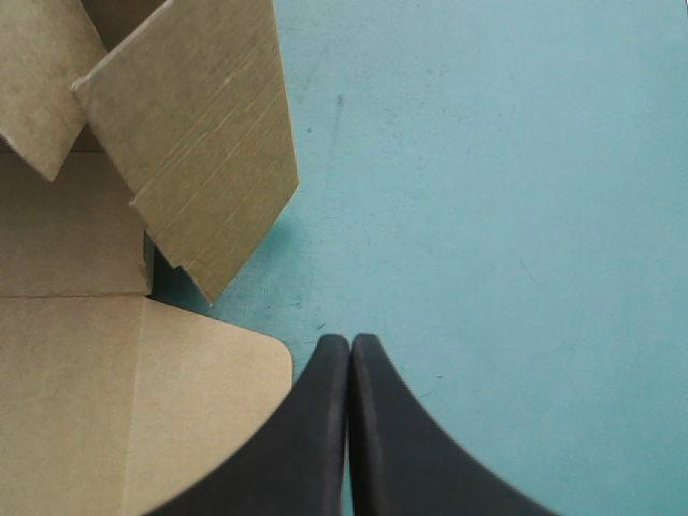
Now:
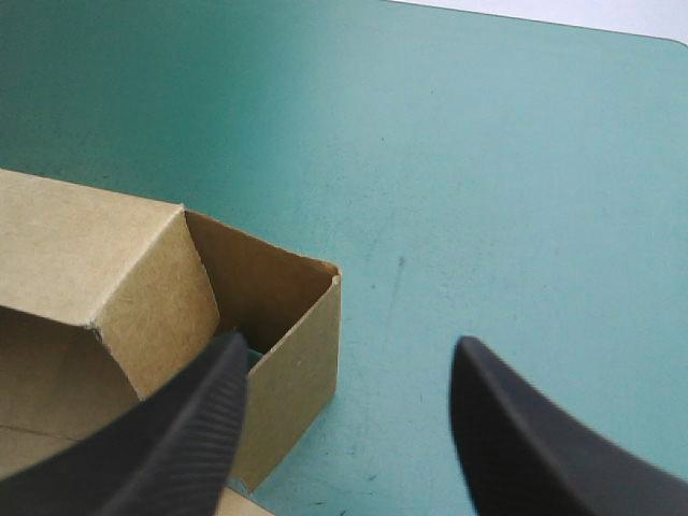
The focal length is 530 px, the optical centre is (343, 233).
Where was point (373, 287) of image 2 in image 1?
[309, 130]
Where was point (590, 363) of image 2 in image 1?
[549, 191]
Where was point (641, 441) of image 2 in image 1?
[603, 264]
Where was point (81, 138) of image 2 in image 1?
out of view
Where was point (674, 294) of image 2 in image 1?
[637, 113]
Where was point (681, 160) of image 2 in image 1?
out of view
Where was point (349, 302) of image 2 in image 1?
hidden
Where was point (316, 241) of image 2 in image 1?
hidden
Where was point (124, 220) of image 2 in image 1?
out of view
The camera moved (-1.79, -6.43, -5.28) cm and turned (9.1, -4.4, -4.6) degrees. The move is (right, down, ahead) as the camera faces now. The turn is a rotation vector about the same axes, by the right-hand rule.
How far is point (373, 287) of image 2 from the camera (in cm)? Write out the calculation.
Match in image 1: (309, 130)
Lens distortion: small
Without the rotation = (309, 130) rotated by (-9.1, 4.4, 4.6) degrees = (355, 215)
Parallax in y = 215 − 287 = -72 px
Pixels from centre = 215 − 233 = -18 px
Depth = (focal length × move down − pixels from centre × move ahead) / parallax = (530 × (-6.43) − (-18) × (-5.28)) / (-72) = (-3407.9 − 95.04) / (-72) = -3502.94 / (-72) = 48.7 cm
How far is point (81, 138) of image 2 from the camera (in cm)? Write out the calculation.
Match in image 1: out of view, so can't triangulate
Estimated depth ≈ 55.9 cm
